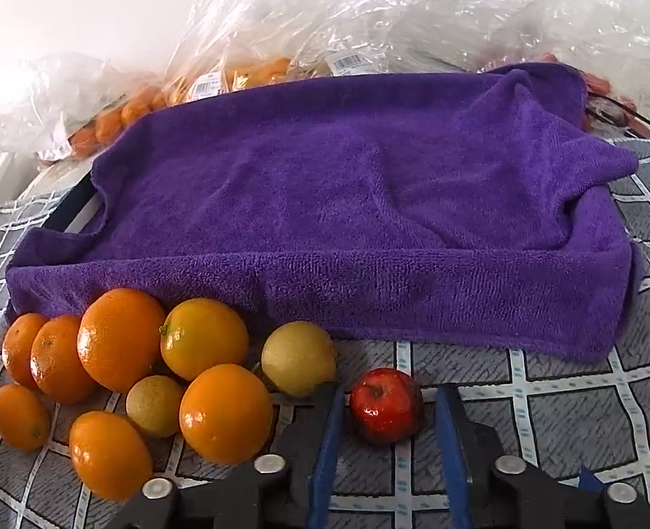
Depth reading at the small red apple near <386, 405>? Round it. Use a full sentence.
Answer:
The small red apple near <386, 405> has a depth from the camera of 10 cm.
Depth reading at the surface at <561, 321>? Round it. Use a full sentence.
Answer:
The surface at <561, 321> has a depth from the camera of 11 cm.
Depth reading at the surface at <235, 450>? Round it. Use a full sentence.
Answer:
The surface at <235, 450> has a depth from the camera of 10 cm.
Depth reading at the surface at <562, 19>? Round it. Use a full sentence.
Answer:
The surface at <562, 19> has a depth from the camera of 27 cm.
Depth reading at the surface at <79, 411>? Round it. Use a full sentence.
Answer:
The surface at <79, 411> has a depth from the camera of 14 cm.
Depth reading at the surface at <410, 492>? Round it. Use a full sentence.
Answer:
The surface at <410, 492> has a depth from the camera of 10 cm.
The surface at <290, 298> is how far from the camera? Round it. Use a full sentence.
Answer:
The distance from the camera to the surface at <290, 298> comes out to 13 cm.
